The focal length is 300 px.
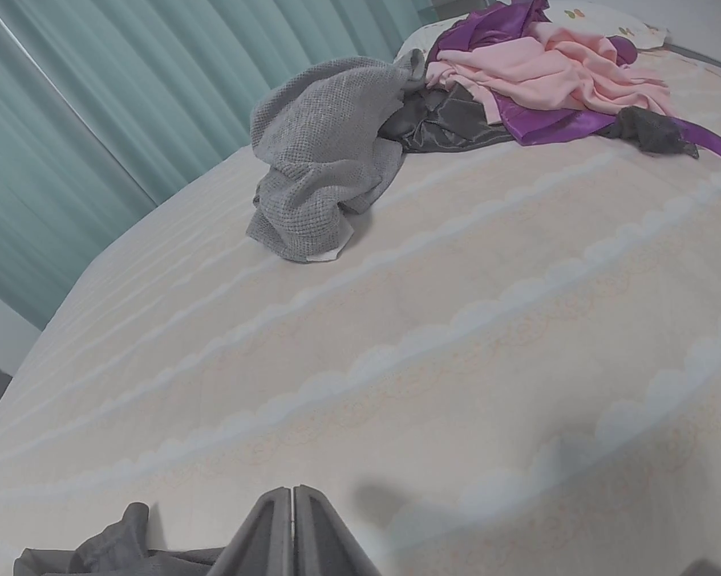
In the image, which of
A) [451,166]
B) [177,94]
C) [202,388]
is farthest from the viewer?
[177,94]

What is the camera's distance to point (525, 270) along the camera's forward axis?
0.521 ft

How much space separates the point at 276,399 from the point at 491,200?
198mm

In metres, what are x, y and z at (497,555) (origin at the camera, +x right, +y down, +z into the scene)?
(0.052, 0.084, 0.074)

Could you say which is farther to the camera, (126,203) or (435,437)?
(126,203)

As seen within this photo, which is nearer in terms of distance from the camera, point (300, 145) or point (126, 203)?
point (300, 145)

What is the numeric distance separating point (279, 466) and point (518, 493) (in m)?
0.102

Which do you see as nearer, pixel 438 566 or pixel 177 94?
pixel 438 566

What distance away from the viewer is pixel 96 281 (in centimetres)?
64.6

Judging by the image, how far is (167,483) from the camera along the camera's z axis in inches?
4.91

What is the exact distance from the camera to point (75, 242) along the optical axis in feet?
4.172

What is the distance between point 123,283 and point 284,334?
1.579 ft

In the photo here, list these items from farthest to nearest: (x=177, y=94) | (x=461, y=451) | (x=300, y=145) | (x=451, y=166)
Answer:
(x=177, y=94) → (x=451, y=166) → (x=300, y=145) → (x=461, y=451)

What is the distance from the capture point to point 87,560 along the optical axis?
3.00 inches

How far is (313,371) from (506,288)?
112mm

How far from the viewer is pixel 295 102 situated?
0.257 metres

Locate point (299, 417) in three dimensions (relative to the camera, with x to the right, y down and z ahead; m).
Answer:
(-0.029, 0.065, 0.137)

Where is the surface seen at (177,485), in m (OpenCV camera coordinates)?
(-0.100, 0.112, 0.122)

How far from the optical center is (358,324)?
0.559 ft

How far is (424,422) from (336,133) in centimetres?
22.6

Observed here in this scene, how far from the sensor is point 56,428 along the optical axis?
0.204 meters

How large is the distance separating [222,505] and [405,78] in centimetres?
39.4

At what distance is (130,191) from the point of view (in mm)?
1228
